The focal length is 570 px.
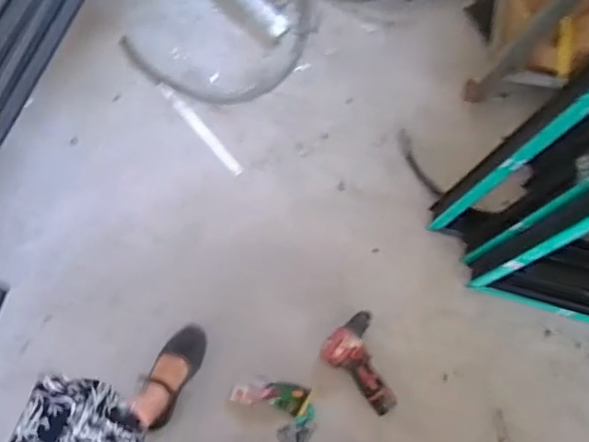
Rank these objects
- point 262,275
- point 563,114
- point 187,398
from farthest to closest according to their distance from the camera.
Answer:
1. point 262,275
2. point 187,398
3. point 563,114

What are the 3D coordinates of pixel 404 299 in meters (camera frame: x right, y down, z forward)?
(0.253, 0.195, 1.495)

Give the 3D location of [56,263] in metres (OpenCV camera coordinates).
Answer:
(-0.591, 0.105, 1.330)

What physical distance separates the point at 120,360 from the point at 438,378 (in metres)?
0.771

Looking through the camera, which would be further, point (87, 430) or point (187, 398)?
point (187, 398)

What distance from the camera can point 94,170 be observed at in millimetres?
1433

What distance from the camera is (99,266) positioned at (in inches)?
53.91

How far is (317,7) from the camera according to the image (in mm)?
1653

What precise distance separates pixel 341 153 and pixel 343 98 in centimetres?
15.7

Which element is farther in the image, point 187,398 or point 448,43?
point 448,43

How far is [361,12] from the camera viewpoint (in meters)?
1.671

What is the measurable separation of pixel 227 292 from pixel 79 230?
408 mm

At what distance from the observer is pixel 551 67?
1474 millimetres

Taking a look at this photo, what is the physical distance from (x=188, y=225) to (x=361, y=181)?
460mm

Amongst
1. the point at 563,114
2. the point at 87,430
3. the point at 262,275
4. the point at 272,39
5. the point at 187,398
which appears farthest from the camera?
the point at 272,39

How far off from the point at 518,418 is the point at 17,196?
132.5cm

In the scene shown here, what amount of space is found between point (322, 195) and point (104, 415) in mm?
795

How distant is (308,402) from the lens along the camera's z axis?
137.3 centimetres

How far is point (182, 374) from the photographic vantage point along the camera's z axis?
1.230 meters

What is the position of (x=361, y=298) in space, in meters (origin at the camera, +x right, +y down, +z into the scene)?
(0.151, 0.193, 1.492)

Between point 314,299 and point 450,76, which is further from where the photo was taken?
point 450,76

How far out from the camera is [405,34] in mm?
1674

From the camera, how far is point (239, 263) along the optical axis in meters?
1.446
